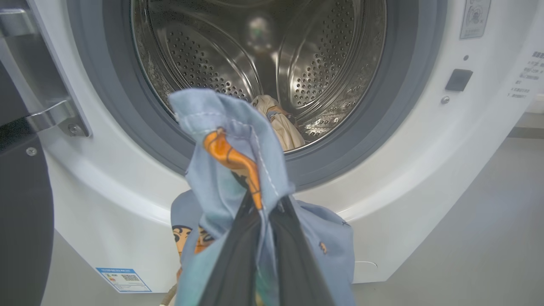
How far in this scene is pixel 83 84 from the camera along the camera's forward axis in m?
0.18

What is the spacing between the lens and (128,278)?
35.5 cm

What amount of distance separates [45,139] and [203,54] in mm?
386

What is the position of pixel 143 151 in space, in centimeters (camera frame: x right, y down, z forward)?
(-14.3, 0.4, 23.2)

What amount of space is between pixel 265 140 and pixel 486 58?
0.861 feet

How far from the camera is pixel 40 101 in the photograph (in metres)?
0.17

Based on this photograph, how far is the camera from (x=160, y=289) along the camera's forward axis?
386 mm

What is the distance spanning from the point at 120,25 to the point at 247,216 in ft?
0.76

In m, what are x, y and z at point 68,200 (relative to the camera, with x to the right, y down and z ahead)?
(-0.242, 0.063, 0.238)

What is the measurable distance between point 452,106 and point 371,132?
3.63 inches

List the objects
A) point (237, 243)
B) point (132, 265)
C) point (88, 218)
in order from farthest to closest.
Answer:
point (132, 265), point (88, 218), point (237, 243)

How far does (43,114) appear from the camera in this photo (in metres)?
0.17

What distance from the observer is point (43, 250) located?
177 millimetres

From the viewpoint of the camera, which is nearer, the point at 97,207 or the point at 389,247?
the point at 97,207

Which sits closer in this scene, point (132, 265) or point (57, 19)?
point (57, 19)

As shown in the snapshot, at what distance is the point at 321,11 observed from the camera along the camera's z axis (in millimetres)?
461

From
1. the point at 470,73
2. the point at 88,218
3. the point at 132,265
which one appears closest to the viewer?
the point at 470,73

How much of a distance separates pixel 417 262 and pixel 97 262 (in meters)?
0.69

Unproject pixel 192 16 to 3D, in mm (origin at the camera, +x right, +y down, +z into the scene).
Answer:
(-172, -288, 449)

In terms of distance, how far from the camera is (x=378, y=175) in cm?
28.1

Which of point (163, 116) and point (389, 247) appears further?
point (389, 247)

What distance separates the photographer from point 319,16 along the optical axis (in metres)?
0.47

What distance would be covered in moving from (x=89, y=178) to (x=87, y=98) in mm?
96
